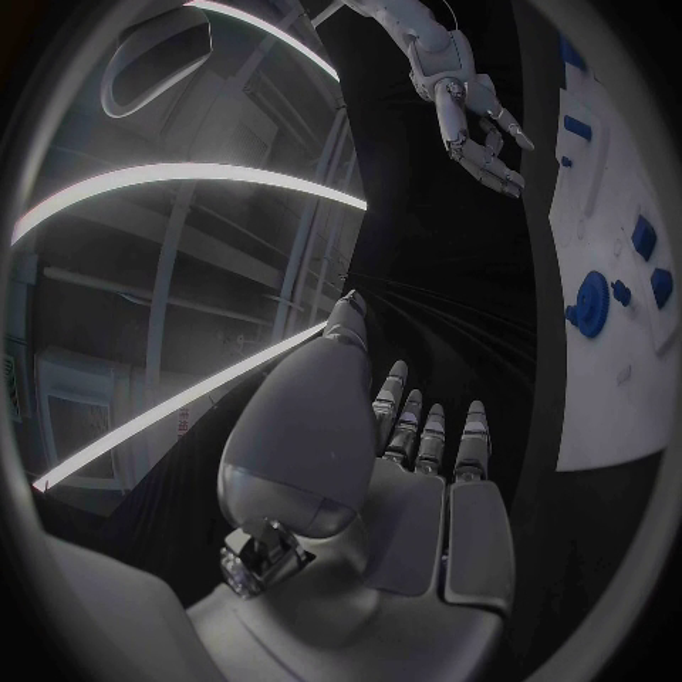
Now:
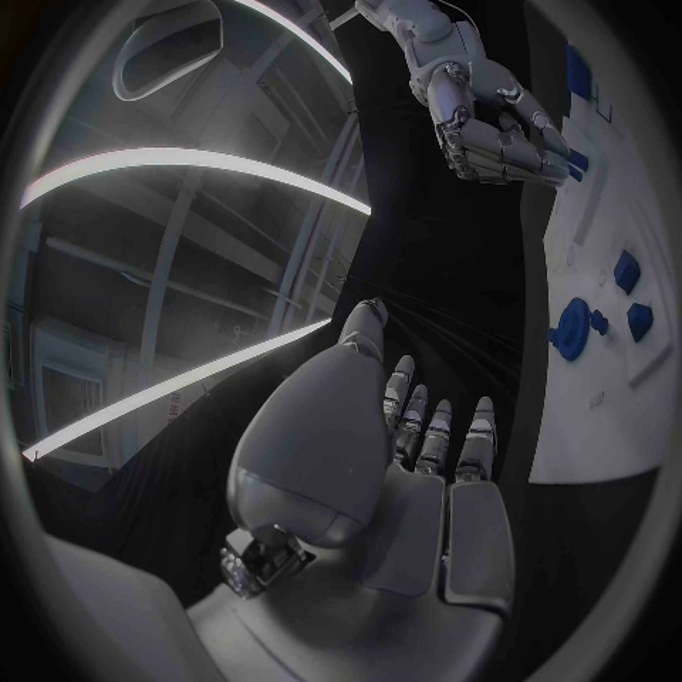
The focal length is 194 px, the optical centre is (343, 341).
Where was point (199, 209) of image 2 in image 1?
[194, 222]
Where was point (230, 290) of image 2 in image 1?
[231, 300]
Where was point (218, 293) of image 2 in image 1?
[219, 304]
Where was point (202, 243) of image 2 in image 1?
[200, 256]
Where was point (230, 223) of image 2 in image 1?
[227, 233]
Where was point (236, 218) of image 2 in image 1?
[232, 227]
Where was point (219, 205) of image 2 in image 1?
[214, 216]
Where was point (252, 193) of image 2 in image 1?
[246, 201]
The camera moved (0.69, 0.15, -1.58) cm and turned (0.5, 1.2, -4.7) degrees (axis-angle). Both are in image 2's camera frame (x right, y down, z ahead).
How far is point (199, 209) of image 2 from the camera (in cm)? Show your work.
In image 1: (194, 222)
Lens distortion: too large to triangulate
Estimated depth: about 161.5 cm
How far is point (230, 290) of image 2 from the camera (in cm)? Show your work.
In image 1: (231, 300)
Lens distortion: too large to triangulate
Estimated depth: about 218.5 cm
